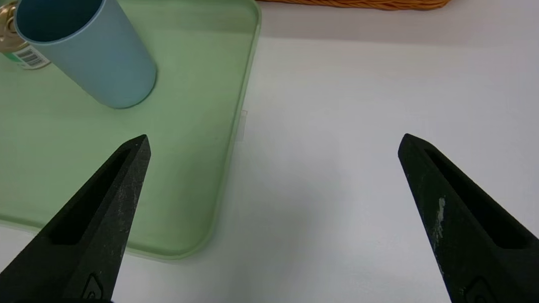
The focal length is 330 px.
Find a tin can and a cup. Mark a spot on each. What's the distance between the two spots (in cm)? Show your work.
Tin can: pixel (8, 36), depth ≈ 33.2 cm
Cup: pixel (86, 51), depth ≈ 23.5 cm
Gap across the image ≈ 13.7 cm
Depth gap = 33.2 − 23.5 = 9.7 cm
Straight-line distance = √(gap across the image² + depth gap²) = √(13.7² + 9.7²) = 16.8 cm
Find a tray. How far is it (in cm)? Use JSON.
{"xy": [192, 142], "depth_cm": 29.6}
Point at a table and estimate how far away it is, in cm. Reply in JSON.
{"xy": [348, 142], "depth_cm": 27.5}
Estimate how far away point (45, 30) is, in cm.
25.7
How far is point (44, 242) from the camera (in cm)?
7.2
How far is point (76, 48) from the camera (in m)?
0.227
